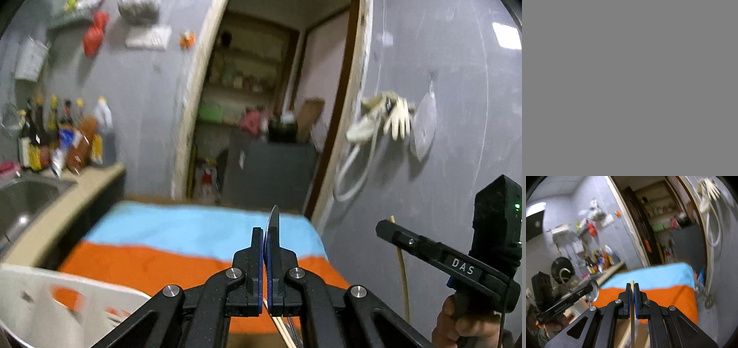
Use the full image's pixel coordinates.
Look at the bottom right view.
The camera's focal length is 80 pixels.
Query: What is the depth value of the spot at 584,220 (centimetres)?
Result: 83 centimetres
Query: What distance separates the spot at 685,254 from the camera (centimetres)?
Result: 93 centimetres
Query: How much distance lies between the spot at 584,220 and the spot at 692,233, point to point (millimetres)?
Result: 1418 millimetres
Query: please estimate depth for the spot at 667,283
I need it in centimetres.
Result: 30 centimetres
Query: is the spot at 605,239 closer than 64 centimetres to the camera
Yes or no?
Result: No
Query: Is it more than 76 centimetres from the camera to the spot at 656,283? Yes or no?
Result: No
